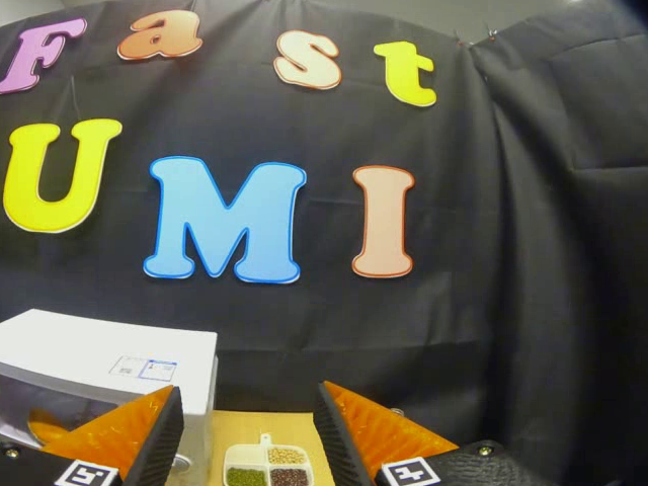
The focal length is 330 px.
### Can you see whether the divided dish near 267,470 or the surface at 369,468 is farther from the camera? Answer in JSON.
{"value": "divided dish near 267,470"}

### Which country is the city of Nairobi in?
Kenya

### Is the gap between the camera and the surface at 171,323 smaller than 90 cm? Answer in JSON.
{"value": true}

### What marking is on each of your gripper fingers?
Each has a black-and-white square marker.

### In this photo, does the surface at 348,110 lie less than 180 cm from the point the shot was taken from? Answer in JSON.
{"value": true}

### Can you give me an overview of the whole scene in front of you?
A black curtain covers the background, with large colourful letters spelling "Fast UMI" across it. Below, a white boxy appliance stands to the left, and a white divided dish holding small grains or beans sits on a light wooden-looking surface. The two orange and black fingers of my gripper reach in from the bottom.

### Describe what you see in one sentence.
Colourful cut-out letters hang on a black curtain above a white box-shaped appliance and a divided dish, with my orange gripper fingers at the bottom.

